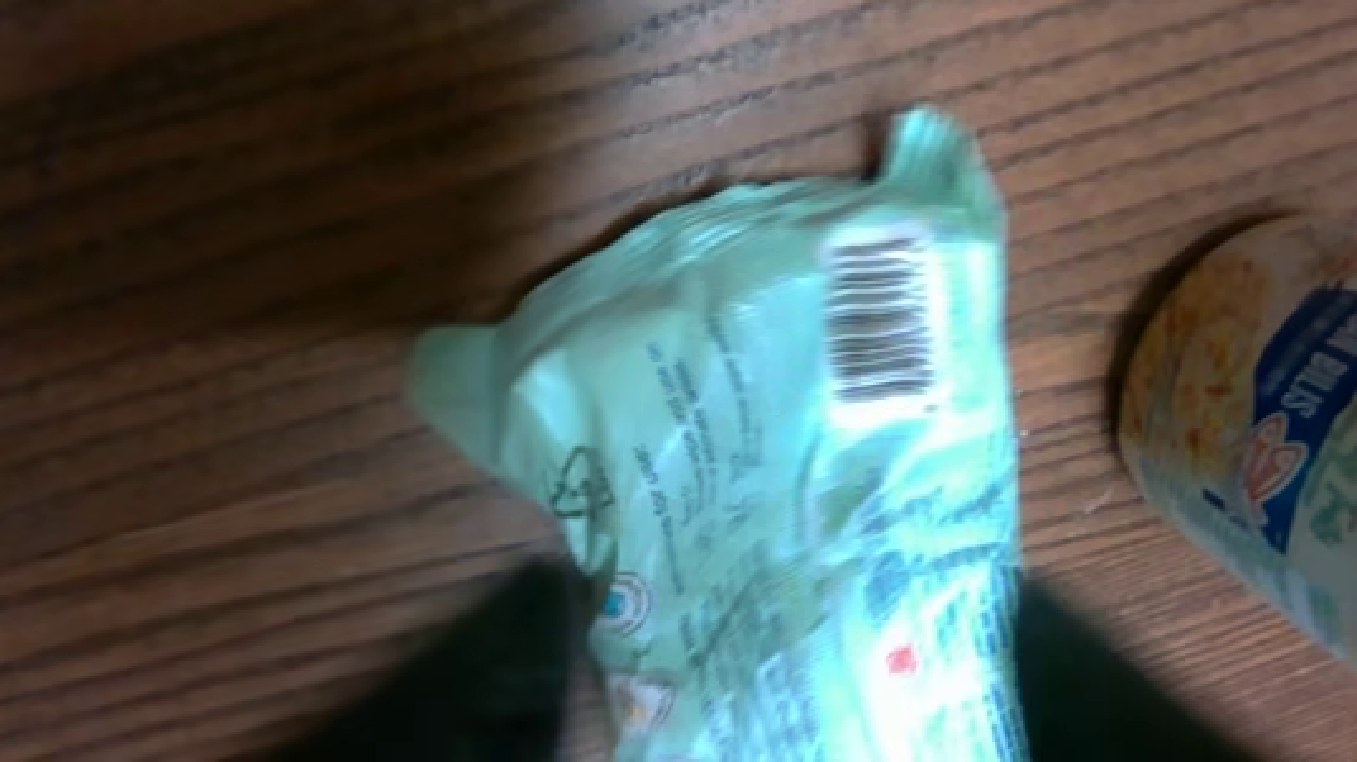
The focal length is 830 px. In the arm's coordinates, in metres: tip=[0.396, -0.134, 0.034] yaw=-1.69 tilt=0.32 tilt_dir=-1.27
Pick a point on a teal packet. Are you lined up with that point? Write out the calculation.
Teal packet: pixel (737, 393)
Spot straight below the gripper: (775, 599)
Offset right in the image ≈ -0.003 m
Offset up in the image ≈ 0.023 m
Image right, in the arm's axes = (cos(yaw), sin(yaw)) = (cos(-1.69), sin(-1.69)) = (-0.119, -0.993)
Image up, in the arm's axes = (-sin(yaw), cos(yaw)) = (0.993, -0.119)
Move = offset right × image right + offset up × image up = -0.003 × (-0.119, -0.993) + 0.023 × (0.993, -0.119) = (0.023, 0.000) m
New position = tip + move = (0.396, -0.134) + (0.023, 0.000) = (0.419, -0.134) m
Length of the move = √(0.023² + 0.000²) = 0.023 m
Lined up (within 0.02 m)? 0.023 ≥ 0.02, so no
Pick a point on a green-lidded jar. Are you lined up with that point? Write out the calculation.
Green-lidded jar: pixel (1355, 396)
Spot straight below the gripper: (775, 599)
Offset right in the image ≈ 0.084 m
Offset up in the image ≈ 0.015 m
Image right, in the arm's axes = (cos(yaw), sin(yaw)) = (cos(-1.69), sin(-1.69)) = (-0.119, -0.993)
Image up, in the arm's axes = (-sin(yaw), cos(yaw)) = (0.993, -0.119)
Move = offset right × image right + offset up × image up = 0.084 × (-0.119, -0.993) + 0.015 × (0.993, -0.119) = (0.005, -0.085) m
New position = tip + move = (0.396, -0.134) + (0.005, -0.085) = (0.401, -0.219) m
Length of the move = √(0.005² + (-0.085)²) = 0.085 m
Lined up (within 0.02 m)? 0.085 ≥ 0.02, so no
